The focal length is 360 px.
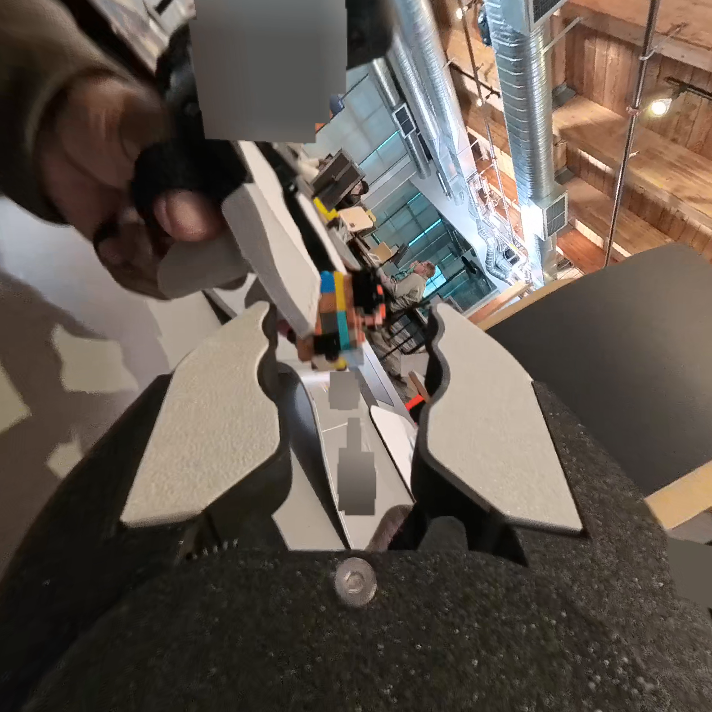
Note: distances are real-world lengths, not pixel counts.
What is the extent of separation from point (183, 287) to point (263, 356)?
65mm

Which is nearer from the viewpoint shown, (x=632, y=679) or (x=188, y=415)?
(x=632, y=679)

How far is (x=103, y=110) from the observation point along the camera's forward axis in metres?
0.14

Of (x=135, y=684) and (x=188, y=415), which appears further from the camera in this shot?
(x=188, y=415)

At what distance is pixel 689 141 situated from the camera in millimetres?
2912

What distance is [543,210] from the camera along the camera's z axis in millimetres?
4022

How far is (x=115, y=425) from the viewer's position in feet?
0.26

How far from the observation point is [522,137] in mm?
3340

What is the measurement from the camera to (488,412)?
0.08 meters

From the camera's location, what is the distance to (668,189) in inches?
117.13

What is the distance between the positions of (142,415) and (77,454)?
115 mm

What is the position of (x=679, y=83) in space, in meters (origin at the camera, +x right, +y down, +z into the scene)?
(2.394, -2.035, 2.542)

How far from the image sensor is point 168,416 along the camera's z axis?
8.1 centimetres

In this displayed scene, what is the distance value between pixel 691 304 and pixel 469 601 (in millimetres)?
720

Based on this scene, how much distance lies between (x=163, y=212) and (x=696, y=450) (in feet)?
2.00

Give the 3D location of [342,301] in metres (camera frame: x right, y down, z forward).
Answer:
(-0.005, -0.021, 0.133)

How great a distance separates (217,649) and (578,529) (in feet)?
0.19

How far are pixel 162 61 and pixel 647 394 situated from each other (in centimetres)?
62.2

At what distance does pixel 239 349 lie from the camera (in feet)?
0.33

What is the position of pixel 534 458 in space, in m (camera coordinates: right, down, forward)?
(0.036, 0.020, 0.075)
